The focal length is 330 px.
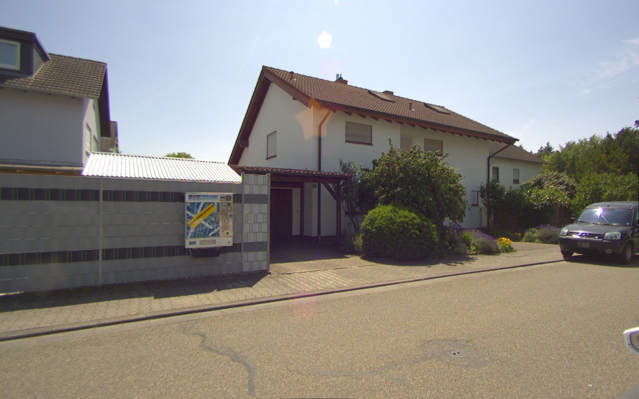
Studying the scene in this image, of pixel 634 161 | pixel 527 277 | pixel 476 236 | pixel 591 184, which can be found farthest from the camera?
pixel 634 161

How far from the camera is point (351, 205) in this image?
12.3 m

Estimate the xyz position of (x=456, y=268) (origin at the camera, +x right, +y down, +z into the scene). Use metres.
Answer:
(3.28, 1.56, 8.00)

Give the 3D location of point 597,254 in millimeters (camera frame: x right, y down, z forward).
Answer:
(9167, 1674, 10893)

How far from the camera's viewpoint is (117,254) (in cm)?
587

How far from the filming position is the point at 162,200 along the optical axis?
623 cm

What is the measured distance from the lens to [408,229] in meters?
8.97

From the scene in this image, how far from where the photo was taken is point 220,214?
6519 millimetres

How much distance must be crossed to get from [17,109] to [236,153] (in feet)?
37.0

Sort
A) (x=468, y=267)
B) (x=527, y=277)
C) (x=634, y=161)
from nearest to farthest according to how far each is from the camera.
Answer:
1. (x=527, y=277)
2. (x=468, y=267)
3. (x=634, y=161)

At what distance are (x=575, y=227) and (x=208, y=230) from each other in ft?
34.5

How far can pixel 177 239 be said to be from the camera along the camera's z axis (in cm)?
635

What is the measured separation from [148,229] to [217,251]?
132 cm

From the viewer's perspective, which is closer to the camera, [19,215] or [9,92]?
[19,215]

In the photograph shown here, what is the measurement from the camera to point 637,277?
280 inches

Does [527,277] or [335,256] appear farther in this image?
[335,256]

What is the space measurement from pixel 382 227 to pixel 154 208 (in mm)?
5763

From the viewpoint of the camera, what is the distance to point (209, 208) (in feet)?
21.1

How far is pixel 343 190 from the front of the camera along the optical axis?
494 inches

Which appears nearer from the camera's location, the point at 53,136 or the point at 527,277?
the point at 527,277

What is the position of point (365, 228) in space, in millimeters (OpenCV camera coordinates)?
(1307, 780, 9830)

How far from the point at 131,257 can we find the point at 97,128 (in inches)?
719

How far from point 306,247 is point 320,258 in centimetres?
246
